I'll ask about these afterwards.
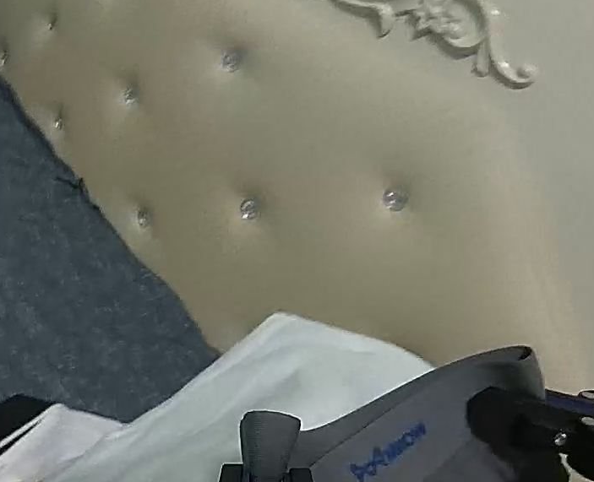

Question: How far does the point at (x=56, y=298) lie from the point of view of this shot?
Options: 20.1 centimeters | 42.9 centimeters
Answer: 42.9 centimeters

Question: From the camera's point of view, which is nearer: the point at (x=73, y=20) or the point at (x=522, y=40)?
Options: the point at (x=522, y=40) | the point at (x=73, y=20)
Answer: the point at (x=522, y=40)

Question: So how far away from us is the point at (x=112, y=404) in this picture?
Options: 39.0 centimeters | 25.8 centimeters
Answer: 39.0 centimeters

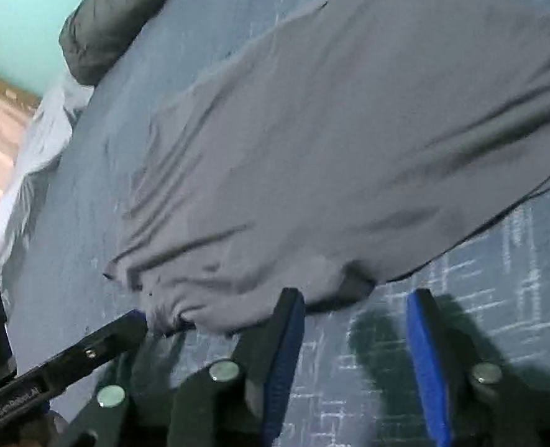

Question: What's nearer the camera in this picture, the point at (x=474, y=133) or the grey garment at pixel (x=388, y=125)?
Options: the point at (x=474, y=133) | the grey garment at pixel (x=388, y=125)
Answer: the point at (x=474, y=133)

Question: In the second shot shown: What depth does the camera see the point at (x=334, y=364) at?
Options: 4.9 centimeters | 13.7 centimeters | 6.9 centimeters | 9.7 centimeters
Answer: 13.7 centimeters

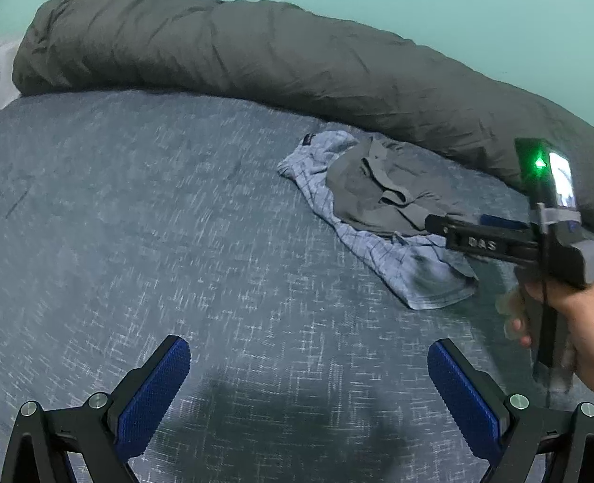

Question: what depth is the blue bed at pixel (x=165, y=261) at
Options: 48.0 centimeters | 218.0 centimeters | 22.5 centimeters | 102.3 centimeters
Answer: 22.5 centimeters

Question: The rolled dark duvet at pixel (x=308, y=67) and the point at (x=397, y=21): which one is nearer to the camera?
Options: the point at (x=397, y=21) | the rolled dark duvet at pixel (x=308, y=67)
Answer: the rolled dark duvet at pixel (x=308, y=67)

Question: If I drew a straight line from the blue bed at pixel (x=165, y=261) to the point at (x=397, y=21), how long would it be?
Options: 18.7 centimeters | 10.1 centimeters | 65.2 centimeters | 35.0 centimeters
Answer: 65.2 centimeters

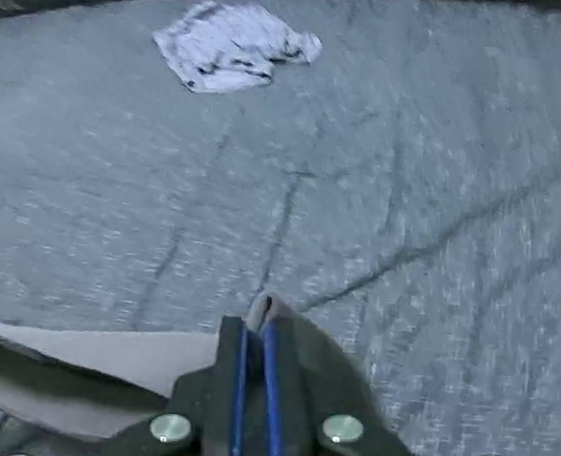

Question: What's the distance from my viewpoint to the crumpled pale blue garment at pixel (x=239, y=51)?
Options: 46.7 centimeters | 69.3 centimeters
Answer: 69.3 centimeters

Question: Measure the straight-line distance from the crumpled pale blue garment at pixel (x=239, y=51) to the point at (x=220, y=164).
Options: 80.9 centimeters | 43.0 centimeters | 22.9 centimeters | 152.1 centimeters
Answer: 22.9 centimeters

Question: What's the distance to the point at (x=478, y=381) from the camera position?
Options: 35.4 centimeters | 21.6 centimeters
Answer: 35.4 centimeters

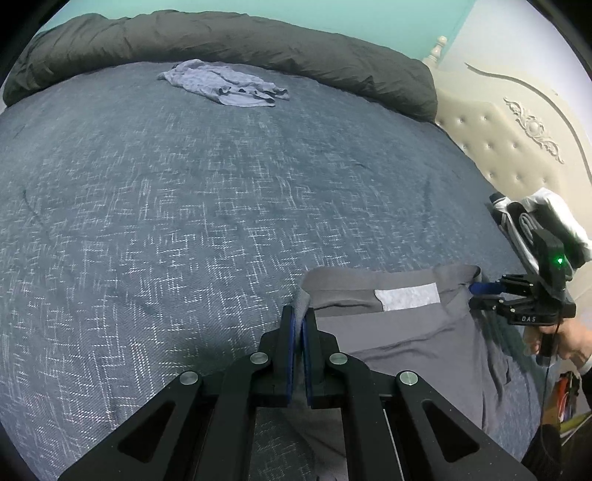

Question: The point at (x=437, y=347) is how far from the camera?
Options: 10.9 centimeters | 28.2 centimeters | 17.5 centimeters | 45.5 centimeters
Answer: 17.5 centimeters

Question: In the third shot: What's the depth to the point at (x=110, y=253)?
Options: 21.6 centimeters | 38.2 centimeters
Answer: 21.6 centimeters

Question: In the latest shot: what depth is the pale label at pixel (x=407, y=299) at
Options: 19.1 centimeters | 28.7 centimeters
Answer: 19.1 centimeters

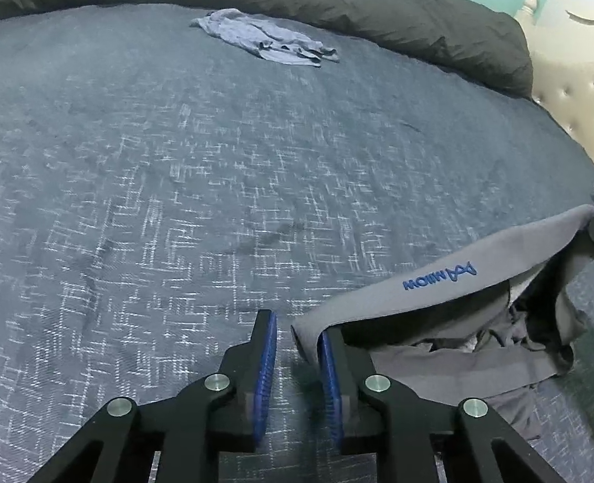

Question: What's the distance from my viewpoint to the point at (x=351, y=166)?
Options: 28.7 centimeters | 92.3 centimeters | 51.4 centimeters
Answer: 28.7 centimeters

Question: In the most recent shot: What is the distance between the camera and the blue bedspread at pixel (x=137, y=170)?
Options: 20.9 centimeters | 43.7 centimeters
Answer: 20.9 centimeters

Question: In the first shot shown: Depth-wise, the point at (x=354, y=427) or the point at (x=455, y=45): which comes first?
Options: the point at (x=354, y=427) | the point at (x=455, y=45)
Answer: the point at (x=354, y=427)

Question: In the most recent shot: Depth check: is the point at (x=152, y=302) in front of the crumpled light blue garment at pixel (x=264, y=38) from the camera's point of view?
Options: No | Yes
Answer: Yes

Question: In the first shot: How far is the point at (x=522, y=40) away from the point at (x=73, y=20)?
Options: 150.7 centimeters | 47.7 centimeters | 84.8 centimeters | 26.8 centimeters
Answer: 47.7 centimeters

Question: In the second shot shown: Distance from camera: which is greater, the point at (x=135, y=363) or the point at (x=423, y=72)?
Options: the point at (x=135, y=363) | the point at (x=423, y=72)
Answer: the point at (x=135, y=363)

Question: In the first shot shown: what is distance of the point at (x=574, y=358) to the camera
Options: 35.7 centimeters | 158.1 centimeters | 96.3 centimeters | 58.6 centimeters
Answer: 35.7 centimeters

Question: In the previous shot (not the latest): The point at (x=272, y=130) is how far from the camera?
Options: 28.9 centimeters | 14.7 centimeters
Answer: 28.9 centimeters

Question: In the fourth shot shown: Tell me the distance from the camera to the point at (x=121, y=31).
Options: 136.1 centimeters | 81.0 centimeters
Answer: 81.0 centimeters

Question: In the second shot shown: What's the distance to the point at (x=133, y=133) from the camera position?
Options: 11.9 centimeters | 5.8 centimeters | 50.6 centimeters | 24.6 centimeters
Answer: 50.6 centimeters

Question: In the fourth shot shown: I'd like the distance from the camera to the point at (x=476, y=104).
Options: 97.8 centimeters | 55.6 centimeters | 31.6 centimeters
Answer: 55.6 centimeters

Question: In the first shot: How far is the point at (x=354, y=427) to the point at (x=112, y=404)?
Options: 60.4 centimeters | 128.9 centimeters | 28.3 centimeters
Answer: 28.3 centimeters

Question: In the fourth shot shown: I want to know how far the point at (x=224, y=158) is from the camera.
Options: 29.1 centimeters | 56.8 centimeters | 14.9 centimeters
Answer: 56.8 centimeters

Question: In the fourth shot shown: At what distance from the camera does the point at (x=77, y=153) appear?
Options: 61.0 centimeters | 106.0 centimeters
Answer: 61.0 centimeters

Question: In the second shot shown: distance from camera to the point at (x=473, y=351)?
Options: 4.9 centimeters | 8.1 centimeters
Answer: 8.1 centimeters

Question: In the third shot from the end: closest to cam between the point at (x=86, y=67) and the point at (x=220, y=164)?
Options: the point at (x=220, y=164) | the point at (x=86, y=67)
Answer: the point at (x=220, y=164)

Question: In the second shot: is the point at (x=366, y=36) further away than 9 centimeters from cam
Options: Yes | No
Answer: Yes

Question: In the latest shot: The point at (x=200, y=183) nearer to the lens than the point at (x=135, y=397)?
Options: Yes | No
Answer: No

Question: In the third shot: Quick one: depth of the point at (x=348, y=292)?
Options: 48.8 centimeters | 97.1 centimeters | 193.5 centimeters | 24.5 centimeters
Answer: 24.5 centimeters

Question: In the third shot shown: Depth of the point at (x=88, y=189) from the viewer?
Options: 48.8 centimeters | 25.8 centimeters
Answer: 25.8 centimeters

